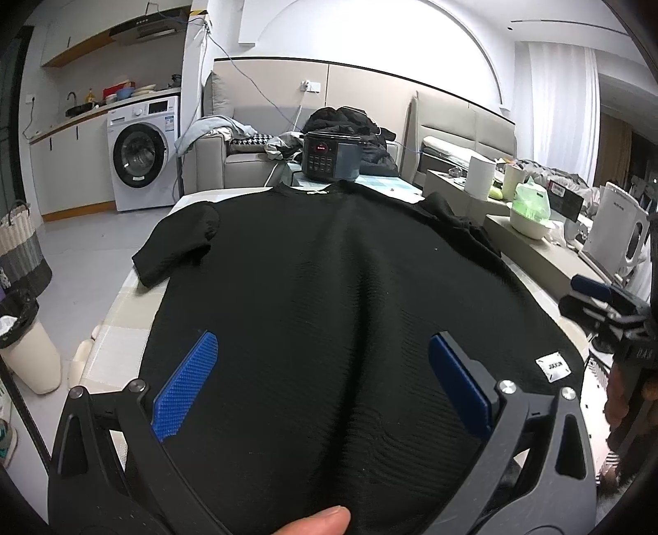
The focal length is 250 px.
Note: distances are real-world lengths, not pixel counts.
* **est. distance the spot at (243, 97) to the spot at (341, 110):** 1.02 meters
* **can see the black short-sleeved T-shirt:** True
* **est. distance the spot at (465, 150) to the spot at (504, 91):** 1.88 meters
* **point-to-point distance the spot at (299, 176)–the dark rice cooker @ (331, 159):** 0.23 meters
